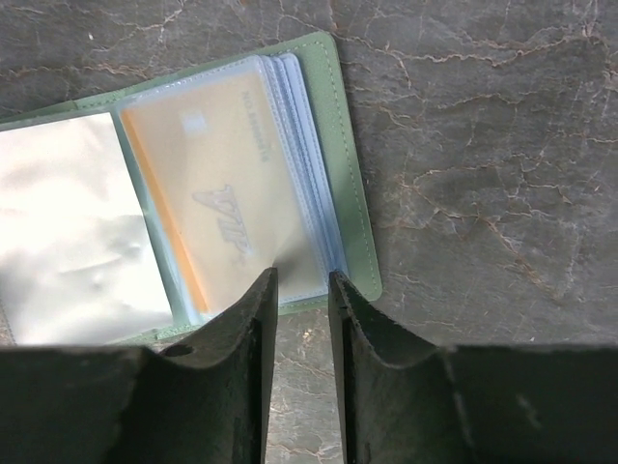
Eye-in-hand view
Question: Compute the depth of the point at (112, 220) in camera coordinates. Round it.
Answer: 0.15m

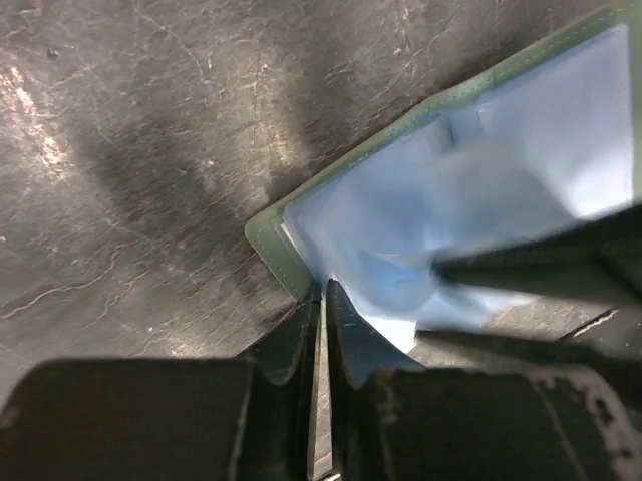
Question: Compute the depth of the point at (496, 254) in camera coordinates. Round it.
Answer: 0.12m

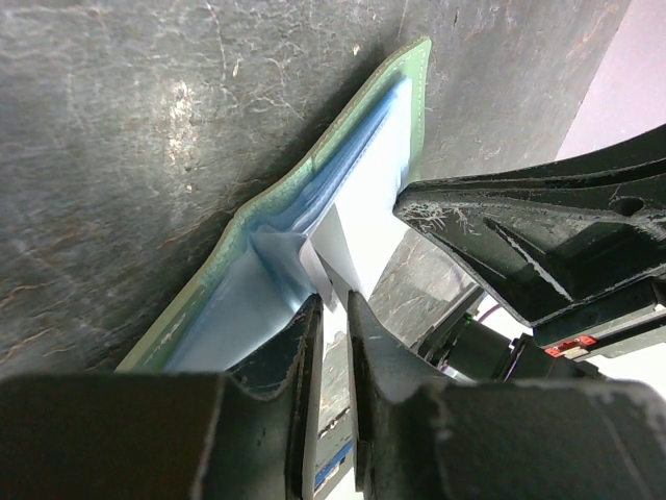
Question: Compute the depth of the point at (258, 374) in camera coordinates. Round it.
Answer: 0.08m

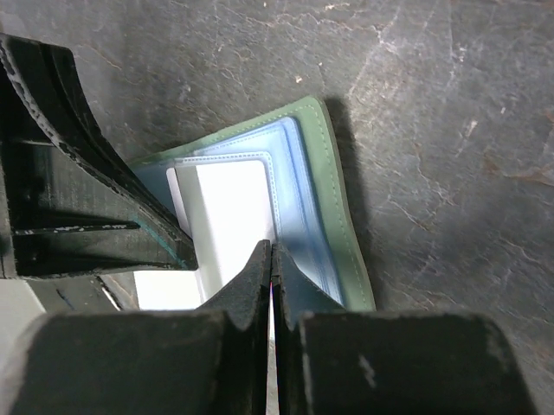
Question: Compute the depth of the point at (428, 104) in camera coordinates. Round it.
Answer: 0.11m

